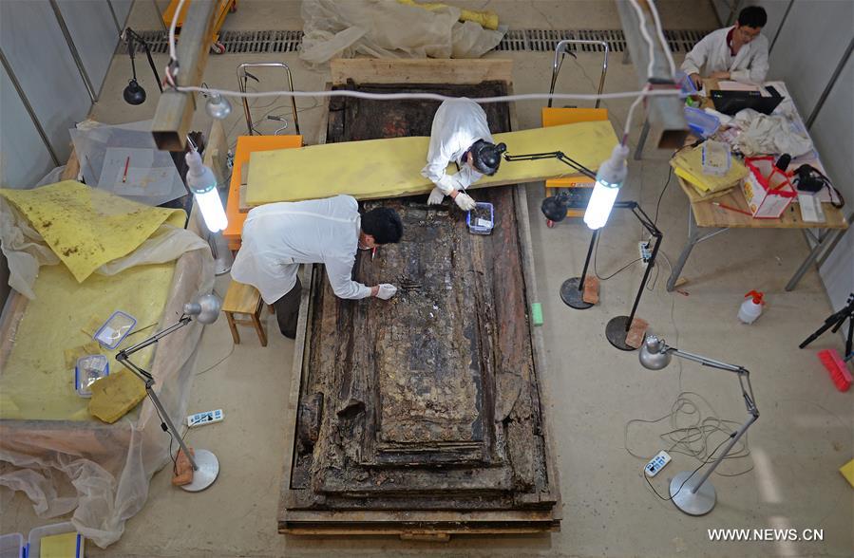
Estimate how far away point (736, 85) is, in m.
5.393
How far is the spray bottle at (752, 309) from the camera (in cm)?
493.0
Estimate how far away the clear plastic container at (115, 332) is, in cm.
464.1
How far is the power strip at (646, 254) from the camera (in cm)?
535.2
